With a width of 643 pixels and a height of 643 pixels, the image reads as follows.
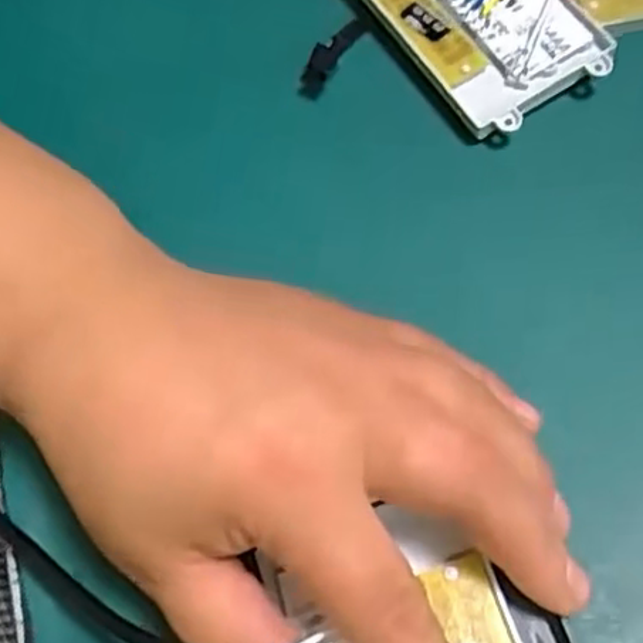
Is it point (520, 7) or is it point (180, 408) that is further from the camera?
point (520, 7)

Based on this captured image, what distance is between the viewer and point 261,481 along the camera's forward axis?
20.3 centimetres

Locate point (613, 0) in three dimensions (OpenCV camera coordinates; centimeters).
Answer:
(11.0, -12.1, 31.6)

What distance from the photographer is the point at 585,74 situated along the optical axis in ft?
0.99

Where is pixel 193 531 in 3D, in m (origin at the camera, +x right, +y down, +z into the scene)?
(-0.030, 0.049, 0.209)

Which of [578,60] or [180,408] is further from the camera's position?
[578,60]

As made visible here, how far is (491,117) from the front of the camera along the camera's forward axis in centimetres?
29.9

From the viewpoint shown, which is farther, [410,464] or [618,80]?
[618,80]

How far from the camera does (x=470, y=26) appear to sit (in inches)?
12.26

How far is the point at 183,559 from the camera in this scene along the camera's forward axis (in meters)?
0.22

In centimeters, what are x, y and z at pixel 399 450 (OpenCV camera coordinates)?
(1.9, 3.1, 21.4)

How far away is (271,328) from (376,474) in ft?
0.15

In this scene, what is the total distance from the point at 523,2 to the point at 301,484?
204 mm

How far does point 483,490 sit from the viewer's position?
21.6 centimetres

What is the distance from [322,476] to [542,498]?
0.07 m

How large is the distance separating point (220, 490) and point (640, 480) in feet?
0.45

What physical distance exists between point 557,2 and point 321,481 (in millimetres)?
204

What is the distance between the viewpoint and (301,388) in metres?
0.21

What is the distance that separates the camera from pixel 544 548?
22.6 cm

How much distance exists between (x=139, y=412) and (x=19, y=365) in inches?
1.40

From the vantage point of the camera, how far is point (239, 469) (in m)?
0.20
